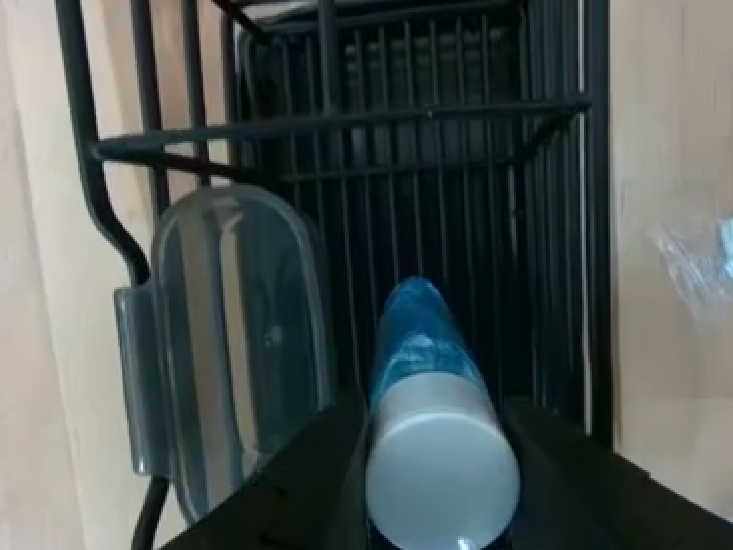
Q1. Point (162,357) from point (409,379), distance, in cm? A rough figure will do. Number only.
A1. 7

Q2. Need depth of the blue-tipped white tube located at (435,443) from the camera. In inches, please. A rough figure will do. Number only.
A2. 3

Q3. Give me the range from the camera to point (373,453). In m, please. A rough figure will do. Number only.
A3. 0.08

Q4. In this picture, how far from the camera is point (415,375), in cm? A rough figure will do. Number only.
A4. 10

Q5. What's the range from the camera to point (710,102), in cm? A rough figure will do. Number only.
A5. 20

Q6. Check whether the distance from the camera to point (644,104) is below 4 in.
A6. nope

